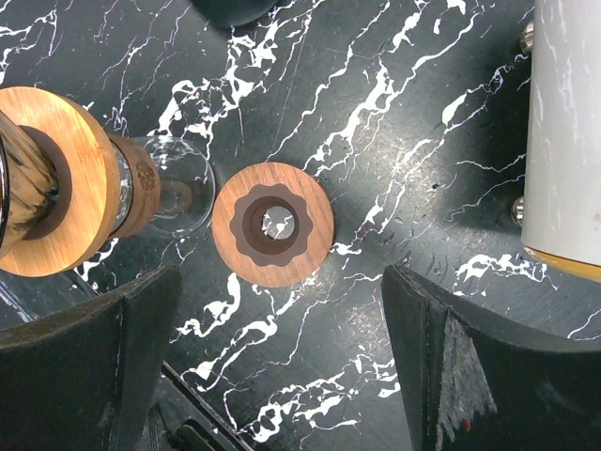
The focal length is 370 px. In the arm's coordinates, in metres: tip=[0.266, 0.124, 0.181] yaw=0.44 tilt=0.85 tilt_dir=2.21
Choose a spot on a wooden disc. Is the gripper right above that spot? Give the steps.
Wooden disc: pixel (266, 176)
Where the gripper would land: (323, 241)
Offset right in the image ~ -0.046 m
Offset up in the image ~ 0.050 m
Image right, in the arm's axes = (cos(yaw), sin(yaw)) = (cos(0.44), sin(0.44)) = (0.905, 0.426)
Image up, in the arm's axes = (-sin(yaw), cos(yaw)) = (-0.426, 0.905)
Move = offset right * image right + offset up * image up = -0.046 * (0.905, 0.426) + 0.050 * (-0.426, 0.905) = (-0.063, 0.026) m
New position = tip + move = (0.266, 0.124) + (-0.063, 0.026) = (0.203, 0.150) m
Distance to move = sqrt((-0.063)**2 + 0.026**2) = 0.068 m
Lined up (within 0.02 m)? 0.068 >= 0.02, so no
